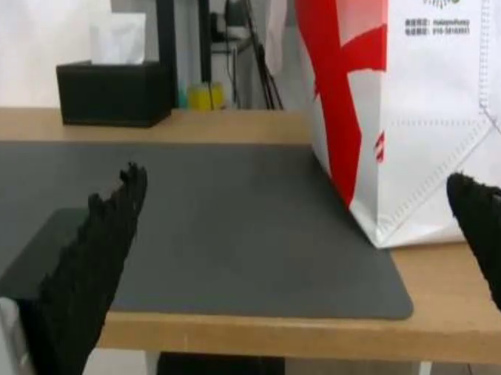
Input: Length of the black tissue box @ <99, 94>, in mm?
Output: 234 mm.
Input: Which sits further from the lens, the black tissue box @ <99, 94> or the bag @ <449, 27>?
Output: The black tissue box.
